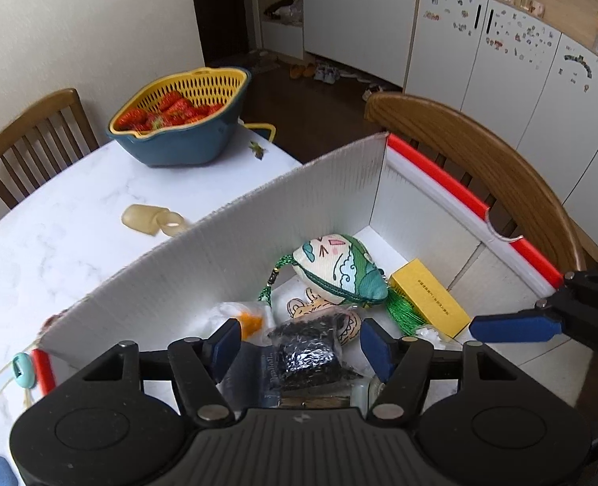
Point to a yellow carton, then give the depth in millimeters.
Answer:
(428, 299), 208 millimeters

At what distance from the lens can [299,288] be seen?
0.252 m

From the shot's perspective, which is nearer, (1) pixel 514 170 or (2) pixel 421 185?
(2) pixel 421 185

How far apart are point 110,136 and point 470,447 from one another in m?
0.401

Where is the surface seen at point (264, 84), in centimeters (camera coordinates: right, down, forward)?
(-27.6, -128.0, 215.1)

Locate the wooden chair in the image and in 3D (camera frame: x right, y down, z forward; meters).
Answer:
(484, 163), at (0.277, -0.122, 0.375)

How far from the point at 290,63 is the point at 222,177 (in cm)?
255.3

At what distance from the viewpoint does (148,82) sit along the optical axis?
3.069ft

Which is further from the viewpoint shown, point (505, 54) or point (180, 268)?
point (505, 54)

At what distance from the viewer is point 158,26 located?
0.800 meters

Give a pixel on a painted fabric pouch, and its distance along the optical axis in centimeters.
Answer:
[340, 271], 20.0 centimeters

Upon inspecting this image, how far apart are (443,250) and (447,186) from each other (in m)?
0.058

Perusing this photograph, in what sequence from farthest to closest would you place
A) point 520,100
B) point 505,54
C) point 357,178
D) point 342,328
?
point 520,100
point 505,54
point 357,178
point 342,328

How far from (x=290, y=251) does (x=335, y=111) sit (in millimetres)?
1864

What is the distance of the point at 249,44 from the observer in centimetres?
252.8

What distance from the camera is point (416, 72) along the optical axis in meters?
1.537

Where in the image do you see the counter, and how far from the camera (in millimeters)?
(66, 235), 302 millimeters

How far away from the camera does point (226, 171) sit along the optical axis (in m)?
0.349

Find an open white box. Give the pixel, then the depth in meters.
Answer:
(289, 227), 0.208 meters

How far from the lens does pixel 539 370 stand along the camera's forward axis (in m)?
0.158

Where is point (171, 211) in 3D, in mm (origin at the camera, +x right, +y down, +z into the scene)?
(-136, -34, 296)

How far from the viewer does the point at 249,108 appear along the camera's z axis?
6.259ft
